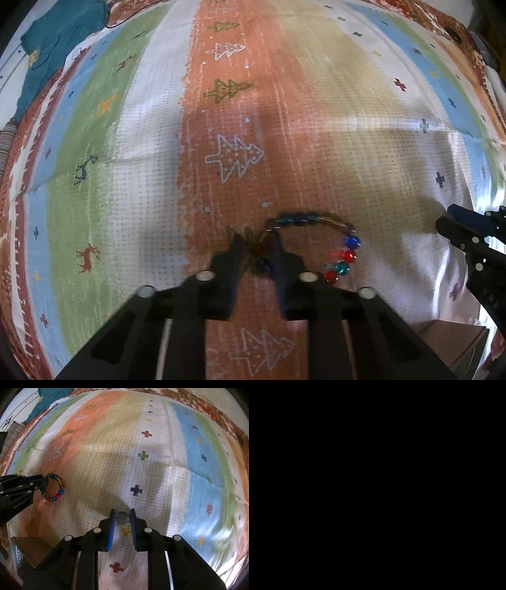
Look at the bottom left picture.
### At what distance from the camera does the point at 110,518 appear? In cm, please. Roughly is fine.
10 centimetres

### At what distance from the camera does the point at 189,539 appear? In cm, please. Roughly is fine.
11 centimetres

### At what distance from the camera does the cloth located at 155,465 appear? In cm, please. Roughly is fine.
14 centimetres

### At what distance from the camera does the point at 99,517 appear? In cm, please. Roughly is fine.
12 centimetres

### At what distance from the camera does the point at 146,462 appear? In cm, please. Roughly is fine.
14 centimetres

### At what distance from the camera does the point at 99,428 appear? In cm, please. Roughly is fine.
17 centimetres

